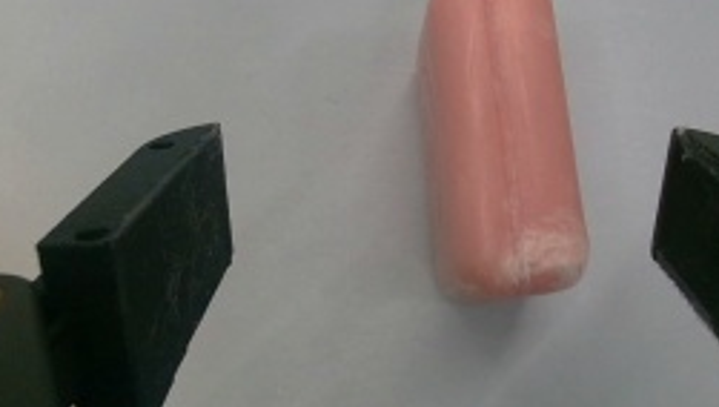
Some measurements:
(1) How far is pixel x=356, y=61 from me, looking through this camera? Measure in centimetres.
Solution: about 19.3cm
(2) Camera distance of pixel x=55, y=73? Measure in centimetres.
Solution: about 19.4cm
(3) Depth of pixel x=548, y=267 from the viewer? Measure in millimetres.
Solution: about 127mm
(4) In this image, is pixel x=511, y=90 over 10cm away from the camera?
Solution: yes
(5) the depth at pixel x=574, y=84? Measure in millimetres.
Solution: about 190mm
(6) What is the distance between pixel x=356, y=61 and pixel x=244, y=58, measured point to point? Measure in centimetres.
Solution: about 3.5cm
